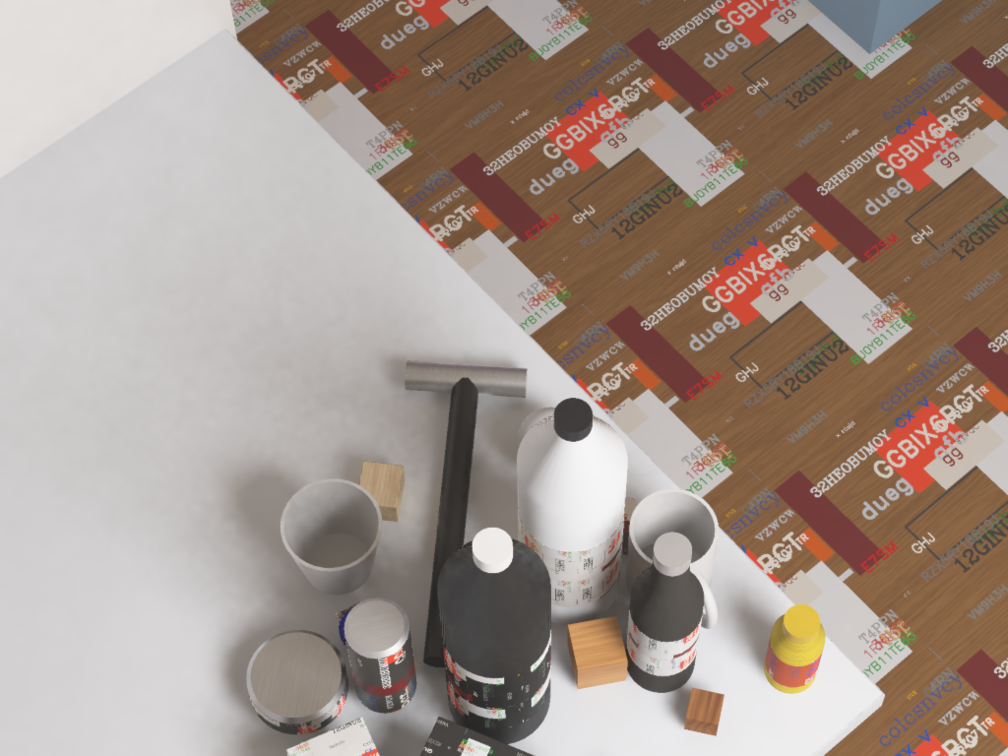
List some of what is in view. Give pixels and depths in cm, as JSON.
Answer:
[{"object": "hammer", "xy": [457, 459], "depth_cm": 212.5}, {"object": "bottle", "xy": [496, 636], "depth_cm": 181.7}]

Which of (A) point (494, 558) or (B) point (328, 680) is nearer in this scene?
(A) point (494, 558)

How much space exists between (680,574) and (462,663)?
187 millimetres

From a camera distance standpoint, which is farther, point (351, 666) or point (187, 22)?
point (187, 22)

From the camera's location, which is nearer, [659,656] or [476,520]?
[659,656]

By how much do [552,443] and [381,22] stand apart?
61.99 inches

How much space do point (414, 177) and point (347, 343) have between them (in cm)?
100.0

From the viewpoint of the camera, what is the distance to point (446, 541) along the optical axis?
2.087m

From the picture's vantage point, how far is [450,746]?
1948 mm

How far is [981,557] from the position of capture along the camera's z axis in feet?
9.544

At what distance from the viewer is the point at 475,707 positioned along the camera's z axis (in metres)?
1.955

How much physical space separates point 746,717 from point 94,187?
809 millimetres

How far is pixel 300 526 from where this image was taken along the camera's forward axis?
207.6cm

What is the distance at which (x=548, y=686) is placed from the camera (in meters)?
1.991

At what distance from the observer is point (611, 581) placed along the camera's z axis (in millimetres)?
2035

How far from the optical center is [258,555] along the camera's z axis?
6.925 ft

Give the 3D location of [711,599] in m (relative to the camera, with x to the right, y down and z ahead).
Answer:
(0.173, 0.185, 1.993)

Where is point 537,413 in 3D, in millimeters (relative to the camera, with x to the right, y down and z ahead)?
(30, 32, 2114)
